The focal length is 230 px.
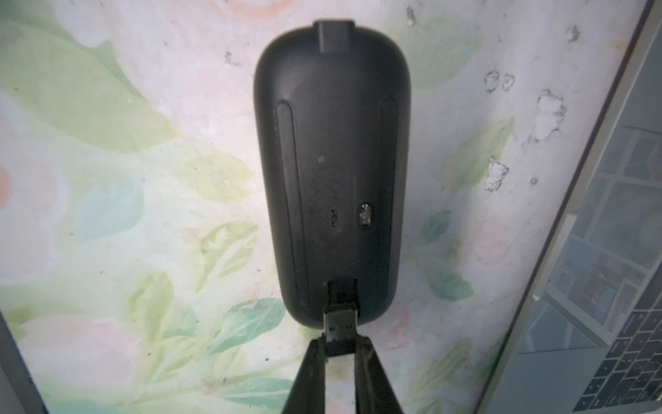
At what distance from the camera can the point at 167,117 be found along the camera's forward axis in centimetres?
8.9

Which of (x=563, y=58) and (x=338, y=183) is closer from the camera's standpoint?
(x=338, y=183)

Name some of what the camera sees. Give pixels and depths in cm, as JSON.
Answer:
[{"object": "floral bench", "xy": [107, 179], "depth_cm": 9.3}, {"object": "wireless mouse receiver", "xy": [339, 319], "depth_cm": 9.1}]

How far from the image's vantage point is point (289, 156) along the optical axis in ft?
0.245

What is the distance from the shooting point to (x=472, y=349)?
0.166 meters

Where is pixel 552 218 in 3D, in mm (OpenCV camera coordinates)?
(130, 2, 139)

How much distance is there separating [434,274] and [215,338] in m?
0.128

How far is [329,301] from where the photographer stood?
3.66 inches

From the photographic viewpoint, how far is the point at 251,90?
9.1cm

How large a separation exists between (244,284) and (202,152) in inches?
2.45

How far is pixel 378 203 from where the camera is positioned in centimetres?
8.4

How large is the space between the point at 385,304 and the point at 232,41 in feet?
0.376

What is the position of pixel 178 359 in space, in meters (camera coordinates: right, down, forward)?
(-0.085, 0.074, 0.126)

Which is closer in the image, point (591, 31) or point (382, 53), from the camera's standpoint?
point (382, 53)

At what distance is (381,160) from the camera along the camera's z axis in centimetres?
8.0

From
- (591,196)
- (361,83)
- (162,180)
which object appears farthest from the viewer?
(591,196)

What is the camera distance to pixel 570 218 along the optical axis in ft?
0.449

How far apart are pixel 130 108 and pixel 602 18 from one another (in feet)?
0.670
